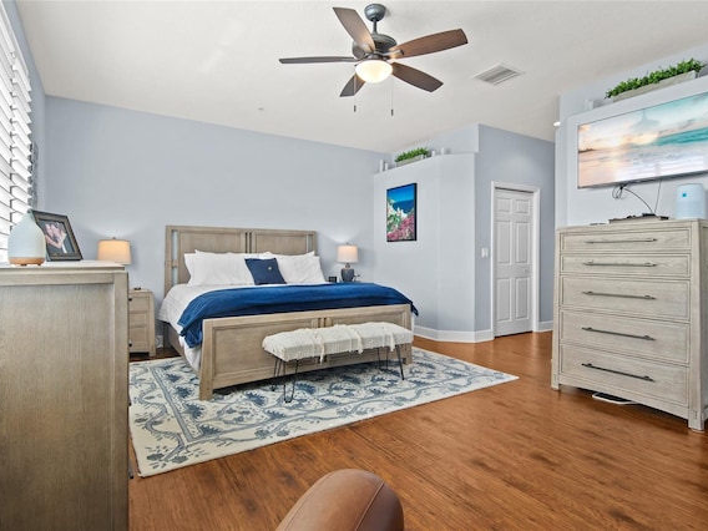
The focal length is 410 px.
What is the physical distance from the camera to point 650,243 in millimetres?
2857

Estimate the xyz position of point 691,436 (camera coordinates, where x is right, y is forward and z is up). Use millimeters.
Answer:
(2043, 2500, -1039)

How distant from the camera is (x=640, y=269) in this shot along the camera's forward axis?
291 centimetres

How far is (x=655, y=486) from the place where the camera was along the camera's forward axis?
195cm

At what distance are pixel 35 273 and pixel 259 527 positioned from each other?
1252mm

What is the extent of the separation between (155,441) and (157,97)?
11.6 ft

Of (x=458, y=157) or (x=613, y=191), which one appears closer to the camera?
(x=613, y=191)

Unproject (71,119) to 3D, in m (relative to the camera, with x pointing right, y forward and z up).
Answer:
(-3.04, 4.45, 1.58)

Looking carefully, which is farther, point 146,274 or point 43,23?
point 146,274

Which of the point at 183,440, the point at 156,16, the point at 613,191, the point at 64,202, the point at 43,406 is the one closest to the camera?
the point at 43,406

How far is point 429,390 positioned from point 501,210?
10.4 feet

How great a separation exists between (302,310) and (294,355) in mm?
615

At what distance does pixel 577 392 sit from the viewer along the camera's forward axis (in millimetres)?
3332

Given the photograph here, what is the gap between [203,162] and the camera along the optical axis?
5192 millimetres

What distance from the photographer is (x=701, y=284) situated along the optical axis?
2.63m

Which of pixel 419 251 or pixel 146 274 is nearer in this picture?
pixel 146 274

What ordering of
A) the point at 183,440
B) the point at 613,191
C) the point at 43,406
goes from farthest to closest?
the point at 613,191
the point at 183,440
the point at 43,406

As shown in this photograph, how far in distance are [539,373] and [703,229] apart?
1.76 meters

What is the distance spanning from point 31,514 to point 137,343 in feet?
11.4

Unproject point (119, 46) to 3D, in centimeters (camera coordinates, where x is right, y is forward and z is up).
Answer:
(-187, 329, 174)

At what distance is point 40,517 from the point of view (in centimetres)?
116

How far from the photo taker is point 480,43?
320 cm

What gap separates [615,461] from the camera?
7.17 feet
